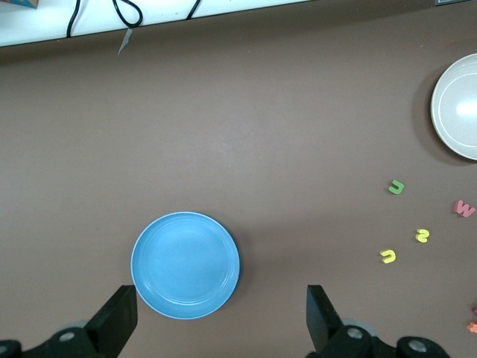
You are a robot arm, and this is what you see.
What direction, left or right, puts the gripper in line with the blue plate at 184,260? Left, I think.
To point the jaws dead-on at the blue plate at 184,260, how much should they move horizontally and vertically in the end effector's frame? It's 96 millimetres to the left and 118 millimetres down.
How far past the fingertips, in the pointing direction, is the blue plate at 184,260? Roughly 369 millimetres.
